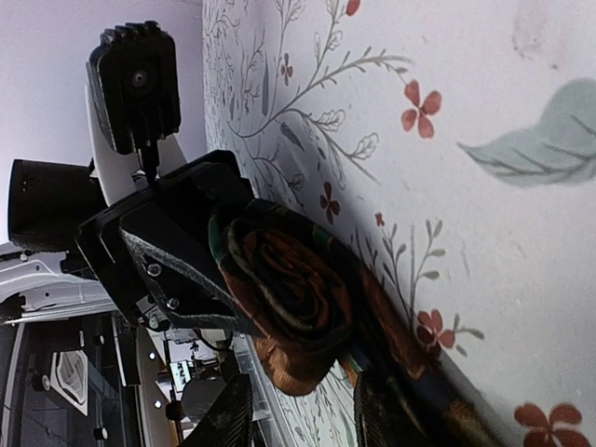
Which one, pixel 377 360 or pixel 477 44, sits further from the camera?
pixel 377 360

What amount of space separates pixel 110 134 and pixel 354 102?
4.04 inches

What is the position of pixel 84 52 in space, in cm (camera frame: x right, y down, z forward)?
(-38.2, -29.9, 42.0)

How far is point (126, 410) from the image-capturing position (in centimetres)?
352.9

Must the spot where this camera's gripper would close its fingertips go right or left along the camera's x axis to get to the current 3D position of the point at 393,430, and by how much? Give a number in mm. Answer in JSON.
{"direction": "right", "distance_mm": 20}

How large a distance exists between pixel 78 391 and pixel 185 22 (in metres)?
4.543

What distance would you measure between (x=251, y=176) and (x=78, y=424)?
4794 mm

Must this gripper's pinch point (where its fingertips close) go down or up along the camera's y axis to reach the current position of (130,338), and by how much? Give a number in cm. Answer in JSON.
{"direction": "down", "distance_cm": 35.2}

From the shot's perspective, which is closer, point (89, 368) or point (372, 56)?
point (372, 56)

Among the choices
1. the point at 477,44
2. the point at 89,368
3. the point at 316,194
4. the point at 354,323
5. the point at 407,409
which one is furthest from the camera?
the point at 89,368

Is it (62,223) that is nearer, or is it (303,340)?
(303,340)

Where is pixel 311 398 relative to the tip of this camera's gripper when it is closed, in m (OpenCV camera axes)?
(0.006, 0.058, 0.085)

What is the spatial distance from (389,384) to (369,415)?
11 millimetres

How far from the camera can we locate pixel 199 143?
0.608 metres

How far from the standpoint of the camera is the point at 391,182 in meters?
0.074

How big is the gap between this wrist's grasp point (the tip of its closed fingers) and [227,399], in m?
0.028

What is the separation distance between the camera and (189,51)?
0.495m

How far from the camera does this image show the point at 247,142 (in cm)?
21.9

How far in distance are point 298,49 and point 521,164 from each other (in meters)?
0.096

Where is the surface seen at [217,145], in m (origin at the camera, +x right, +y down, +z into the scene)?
(-0.107, -0.099, 0.399)

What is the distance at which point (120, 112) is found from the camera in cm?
11.3

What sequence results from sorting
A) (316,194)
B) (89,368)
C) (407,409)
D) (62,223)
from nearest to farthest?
(407,409) → (316,194) → (62,223) → (89,368)

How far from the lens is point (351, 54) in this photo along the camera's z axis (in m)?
0.079

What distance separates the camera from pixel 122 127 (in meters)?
0.118

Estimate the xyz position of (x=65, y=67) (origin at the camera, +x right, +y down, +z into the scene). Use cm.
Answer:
(-42.1, -27.7, 41.9)

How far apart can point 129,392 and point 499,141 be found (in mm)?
5087

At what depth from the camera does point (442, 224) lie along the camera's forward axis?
0.197 feet
